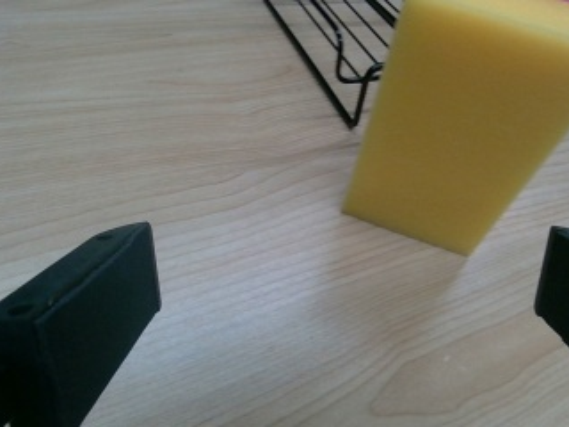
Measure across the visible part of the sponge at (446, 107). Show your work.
Real span ≈ 6.7 cm
Edge pixels: (378, 87), (559, 141)
Apparent span = √((559 − 378)² + (141 − 87)²) = 189 px
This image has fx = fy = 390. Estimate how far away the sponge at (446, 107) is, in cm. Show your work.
Depth = focal length × real span ÷ apparent span = 390 × 6.7 ÷ 189 = 13.8 cm
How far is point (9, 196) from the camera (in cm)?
18.1
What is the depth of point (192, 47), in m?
0.280
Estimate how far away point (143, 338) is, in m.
0.149
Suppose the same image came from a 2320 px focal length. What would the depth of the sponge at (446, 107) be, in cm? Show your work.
Depth = focal length × real span ÷ apparent span = 2320 × 6.7 ÷ 189 = 82.2 cm
